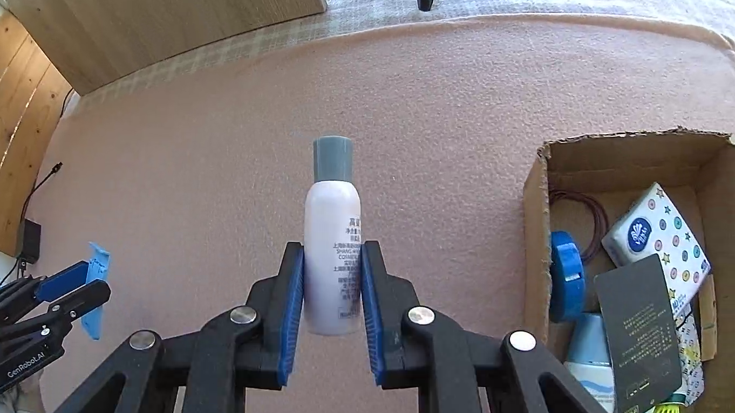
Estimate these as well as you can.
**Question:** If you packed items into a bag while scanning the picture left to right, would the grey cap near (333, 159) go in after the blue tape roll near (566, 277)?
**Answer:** no

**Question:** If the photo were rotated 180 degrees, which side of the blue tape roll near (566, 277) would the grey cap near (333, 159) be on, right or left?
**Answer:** right

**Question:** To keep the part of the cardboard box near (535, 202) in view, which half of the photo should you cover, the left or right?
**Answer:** left

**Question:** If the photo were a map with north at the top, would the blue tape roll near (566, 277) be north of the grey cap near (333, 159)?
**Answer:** no

